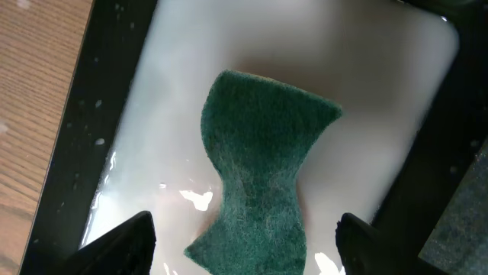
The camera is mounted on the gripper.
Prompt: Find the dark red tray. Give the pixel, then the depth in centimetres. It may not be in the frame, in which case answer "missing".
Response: missing

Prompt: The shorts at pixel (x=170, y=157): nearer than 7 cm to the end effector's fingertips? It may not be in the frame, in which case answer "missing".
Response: missing

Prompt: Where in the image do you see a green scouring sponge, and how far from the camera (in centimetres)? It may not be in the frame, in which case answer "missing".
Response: (x=264, y=153), 12 cm

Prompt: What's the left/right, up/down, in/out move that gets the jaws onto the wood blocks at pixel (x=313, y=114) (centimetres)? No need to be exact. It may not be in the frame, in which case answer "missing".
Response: missing

